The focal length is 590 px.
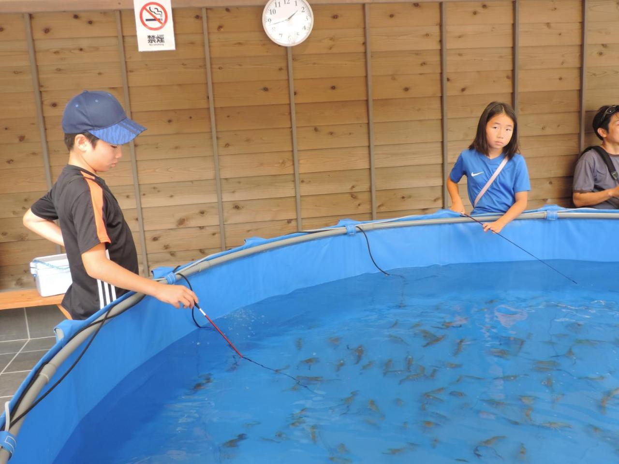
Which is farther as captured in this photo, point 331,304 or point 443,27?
point 443,27

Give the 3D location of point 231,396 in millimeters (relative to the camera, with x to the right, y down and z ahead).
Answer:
(-331, 702, 2510)

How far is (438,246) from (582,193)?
209cm

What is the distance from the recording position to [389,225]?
414 centimetres

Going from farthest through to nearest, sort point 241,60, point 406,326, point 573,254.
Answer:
point 241,60 > point 573,254 > point 406,326

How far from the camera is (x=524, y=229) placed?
4.29 m

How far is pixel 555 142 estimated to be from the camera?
20.0 feet

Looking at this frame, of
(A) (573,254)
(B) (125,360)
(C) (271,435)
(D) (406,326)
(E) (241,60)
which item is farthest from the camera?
(E) (241,60)

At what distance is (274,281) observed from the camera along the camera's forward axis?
378cm

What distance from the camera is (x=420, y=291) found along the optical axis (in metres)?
3.73

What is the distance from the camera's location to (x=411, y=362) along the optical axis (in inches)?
107

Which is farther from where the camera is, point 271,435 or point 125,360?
point 125,360

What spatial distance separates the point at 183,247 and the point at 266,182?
1018 mm

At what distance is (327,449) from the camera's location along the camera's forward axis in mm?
2086

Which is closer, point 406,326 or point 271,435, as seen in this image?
point 271,435

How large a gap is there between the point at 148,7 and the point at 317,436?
14.1ft

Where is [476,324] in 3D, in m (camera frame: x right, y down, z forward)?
(0.90, 0.50, 3.17)

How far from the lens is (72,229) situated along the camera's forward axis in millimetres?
2359

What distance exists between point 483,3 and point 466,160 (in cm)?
225

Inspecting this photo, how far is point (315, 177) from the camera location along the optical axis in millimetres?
5781

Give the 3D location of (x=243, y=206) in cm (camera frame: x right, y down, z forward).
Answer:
(-64, -25, 571)

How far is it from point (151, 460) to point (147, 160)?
382cm

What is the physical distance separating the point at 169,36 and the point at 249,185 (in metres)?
1.53
